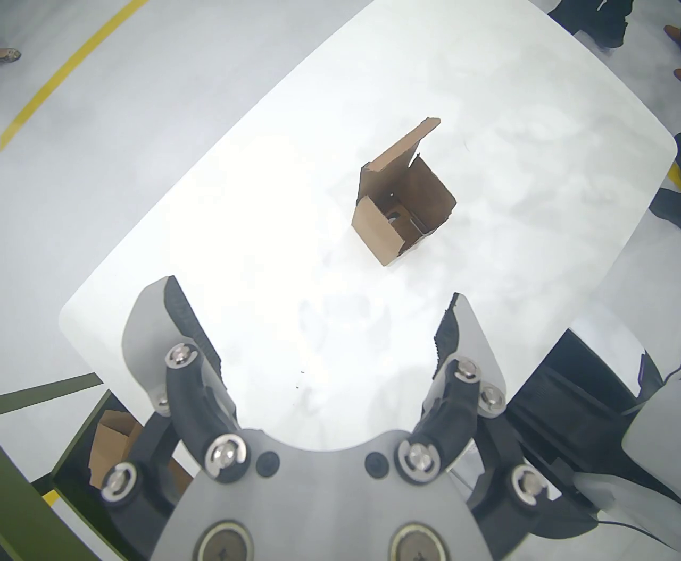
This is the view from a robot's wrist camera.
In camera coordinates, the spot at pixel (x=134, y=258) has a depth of 37 centimeters.
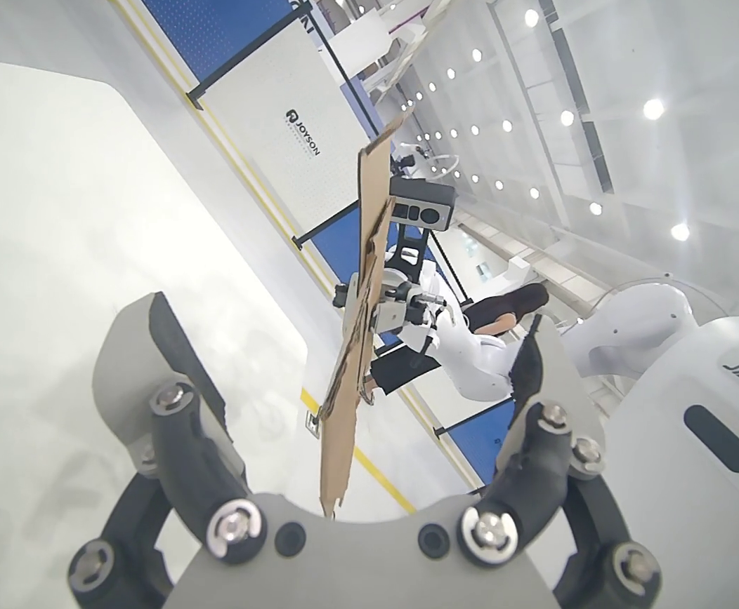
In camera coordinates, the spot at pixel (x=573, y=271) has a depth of 630 centimeters.
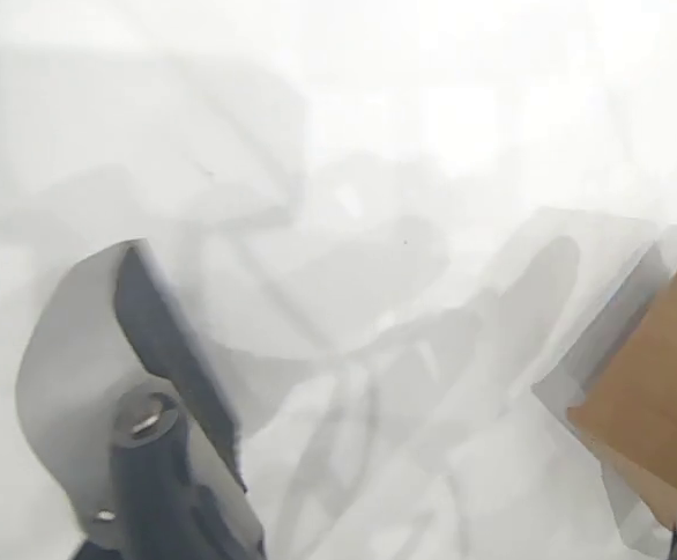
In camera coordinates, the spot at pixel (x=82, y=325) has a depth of 10 centimeters.
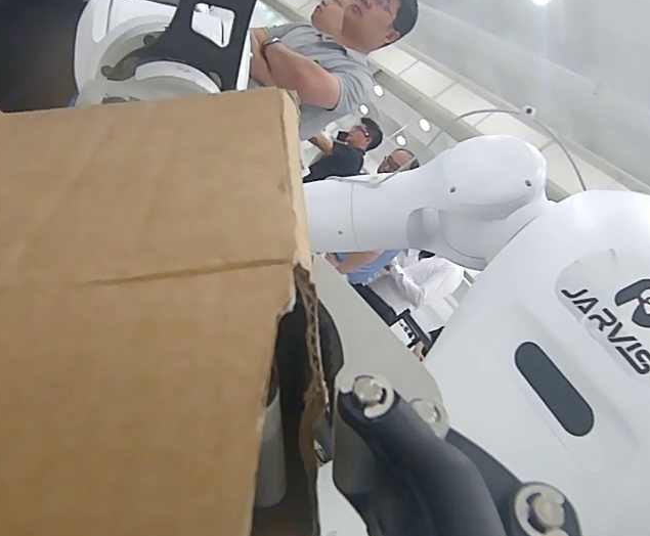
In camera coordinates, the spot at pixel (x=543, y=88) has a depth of 521 centimeters.
